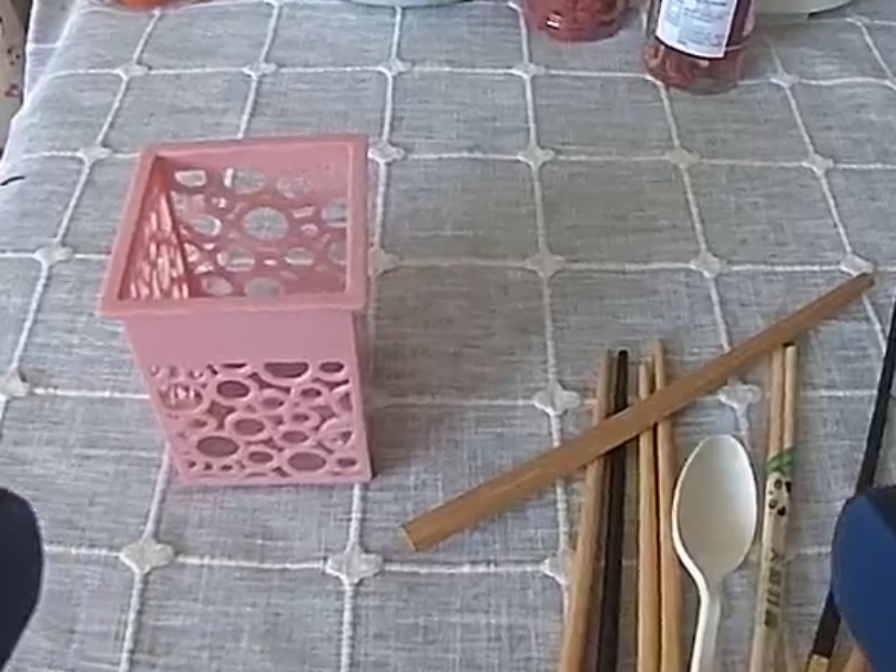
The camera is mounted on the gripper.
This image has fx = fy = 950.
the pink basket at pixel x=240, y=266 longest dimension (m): 0.117
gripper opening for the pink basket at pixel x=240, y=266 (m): 0.075
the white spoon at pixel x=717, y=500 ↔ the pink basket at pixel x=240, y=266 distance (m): 0.191
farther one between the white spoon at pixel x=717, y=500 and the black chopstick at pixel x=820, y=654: white spoon
